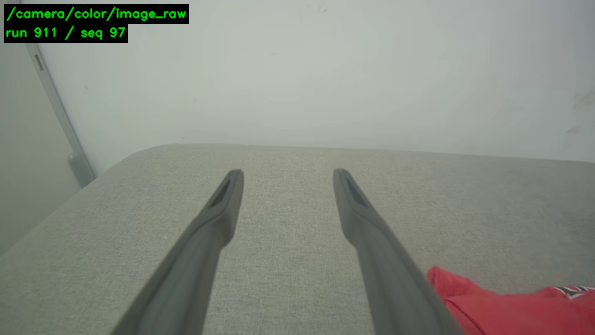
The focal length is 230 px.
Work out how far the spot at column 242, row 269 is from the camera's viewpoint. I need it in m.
0.224 metres.
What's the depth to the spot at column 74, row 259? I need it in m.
0.234 metres.
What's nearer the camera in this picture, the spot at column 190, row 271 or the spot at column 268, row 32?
The spot at column 190, row 271.
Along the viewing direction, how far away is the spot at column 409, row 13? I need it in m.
0.488 metres.
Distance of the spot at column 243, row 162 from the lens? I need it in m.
0.411 metres.
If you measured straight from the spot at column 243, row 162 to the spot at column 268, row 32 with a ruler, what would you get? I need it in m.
0.314 metres.
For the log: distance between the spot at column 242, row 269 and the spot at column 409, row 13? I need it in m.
0.583 metres.
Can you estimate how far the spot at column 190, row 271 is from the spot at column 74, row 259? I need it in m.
0.282 metres.
